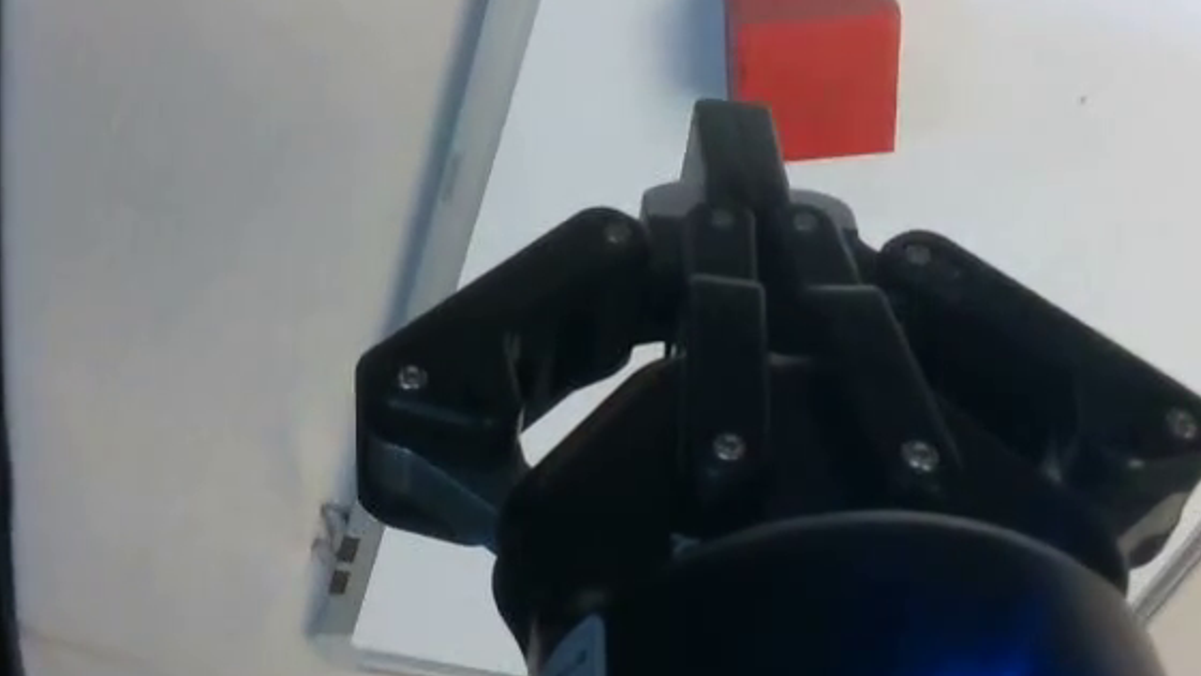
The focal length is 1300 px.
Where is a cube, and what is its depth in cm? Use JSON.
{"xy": [807, 52], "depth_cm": 39.7}
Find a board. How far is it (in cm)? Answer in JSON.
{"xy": [1084, 134], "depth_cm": 47.7}
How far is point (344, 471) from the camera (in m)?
0.597
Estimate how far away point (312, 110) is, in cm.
47.8
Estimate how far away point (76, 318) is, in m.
0.541
